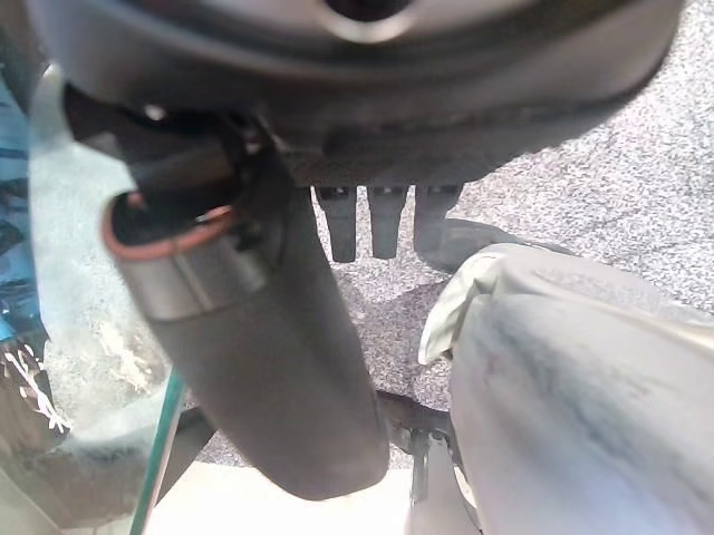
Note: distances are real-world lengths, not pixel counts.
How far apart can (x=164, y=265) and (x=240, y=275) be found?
1.3 centimetres

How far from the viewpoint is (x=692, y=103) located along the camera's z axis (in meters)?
0.434

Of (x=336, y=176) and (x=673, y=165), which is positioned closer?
(x=336, y=176)

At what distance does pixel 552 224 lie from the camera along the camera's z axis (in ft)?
1.624

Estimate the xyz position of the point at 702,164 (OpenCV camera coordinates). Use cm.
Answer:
(46.9, -15.2, 44.2)

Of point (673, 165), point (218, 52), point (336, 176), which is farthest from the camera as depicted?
point (673, 165)

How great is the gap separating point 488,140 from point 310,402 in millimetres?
74

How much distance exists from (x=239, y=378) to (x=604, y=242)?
568mm

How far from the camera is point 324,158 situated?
65 millimetres

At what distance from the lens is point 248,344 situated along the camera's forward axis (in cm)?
7.3

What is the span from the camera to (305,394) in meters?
0.087

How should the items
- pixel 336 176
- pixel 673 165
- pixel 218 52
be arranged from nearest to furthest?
pixel 218 52, pixel 336 176, pixel 673 165

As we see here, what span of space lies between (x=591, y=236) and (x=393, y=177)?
536 mm

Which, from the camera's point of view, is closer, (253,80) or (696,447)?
(253,80)

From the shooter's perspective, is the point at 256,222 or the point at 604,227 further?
the point at 604,227

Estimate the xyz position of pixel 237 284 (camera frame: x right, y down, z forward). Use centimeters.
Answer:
(-2.3, 0.1, 6.6)

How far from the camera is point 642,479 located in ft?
0.322

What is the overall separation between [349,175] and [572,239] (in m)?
0.531

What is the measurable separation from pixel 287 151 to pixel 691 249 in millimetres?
625

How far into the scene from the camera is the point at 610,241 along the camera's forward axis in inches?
19.00

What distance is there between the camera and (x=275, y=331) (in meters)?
0.074

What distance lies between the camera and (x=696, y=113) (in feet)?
1.426

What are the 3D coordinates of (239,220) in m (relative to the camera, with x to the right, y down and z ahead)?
(-0.021, -0.011, 0.062)
